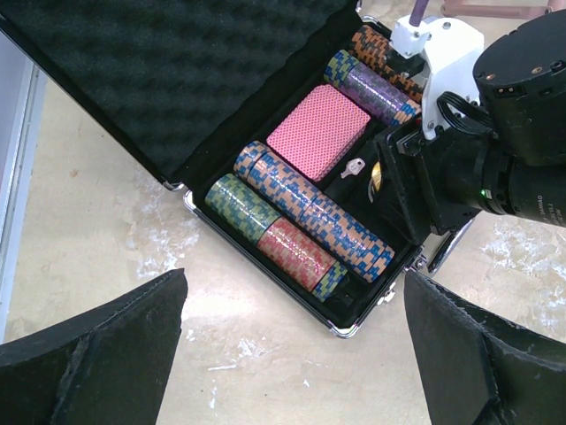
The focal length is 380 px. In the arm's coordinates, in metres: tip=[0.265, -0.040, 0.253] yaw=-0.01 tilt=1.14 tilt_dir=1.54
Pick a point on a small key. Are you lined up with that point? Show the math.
Small key: pixel (355, 166)
Going straight down, the gripper lands at: (293, 312)
Error right in the image ≈ 0.063 m
Error up in the image ≈ 0.154 m
Image right, in the arm's axes = (cos(yaw), sin(yaw)) = (cos(-0.01), sin(-0.01)) = (1.000, -0.010)
Image up, in the arm's axes = (-sin(yaw), cos(yaw)) = (0.010, 1.000)
Move = error right × image right + error up × image up = 0.063 × (1.000, -0.010) + 0.154 × (0.010, 1.000) = (0.065, 0.153) m
New position = tip + move = (0.265, -0.040) + (0.065, 0.153) = (0.330, 0.113) m
Distance to move = √(0.065² + 0.153²) = 0.166 m
Lined up (within 0.02 m)? 0.166 ≥ 0.02, so no
